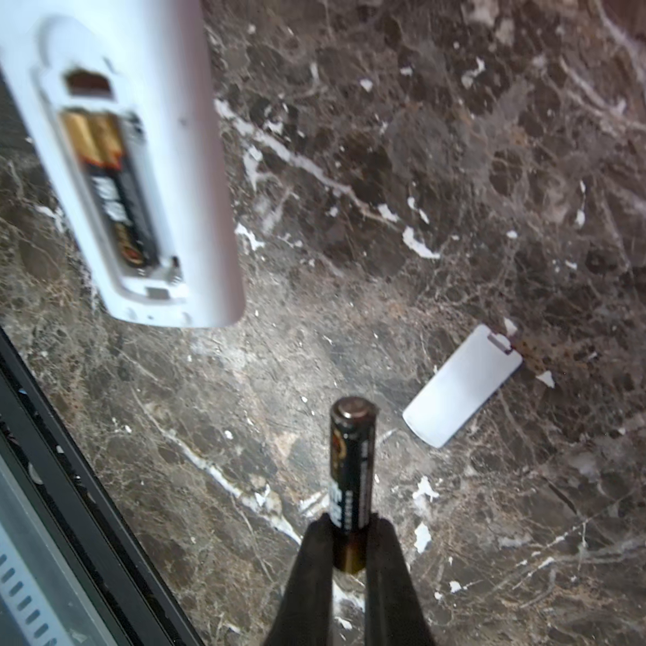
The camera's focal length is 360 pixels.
Would the small white cover plate near x=484, y=362 have to move leftward in the picture to reach its centre?

yes

If this photo were printed on thin paper and viewed from the front, which side would the small white cover plate near x=484, y=362 be on, right or left?

right

If the arm slides the battery near x=355, y=413 to the right in the image, does that move it toward or away from the marble near x=598, y=167?

toward

Suppose a person claims the battery near x=355, y=413 is farther from the lens than the marble near x=598, y=167. Is that person wrong or right?

wrong

If a pointer landed on the marble near x=598, y=167 when it was meant for the battery near x=355, y=413, which direction would correct it, right or left?

left

